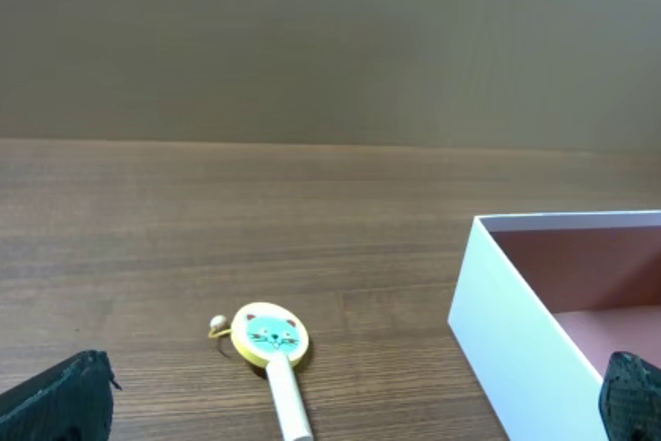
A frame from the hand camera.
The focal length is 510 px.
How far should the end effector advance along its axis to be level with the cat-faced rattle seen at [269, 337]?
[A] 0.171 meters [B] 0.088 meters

A

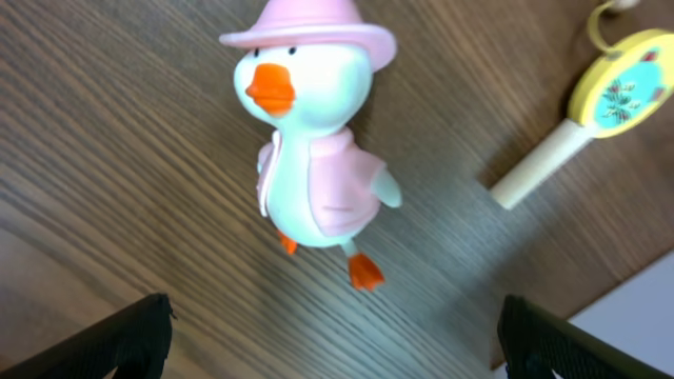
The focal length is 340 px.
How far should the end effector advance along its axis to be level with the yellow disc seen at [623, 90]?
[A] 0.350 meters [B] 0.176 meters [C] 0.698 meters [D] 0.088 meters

D

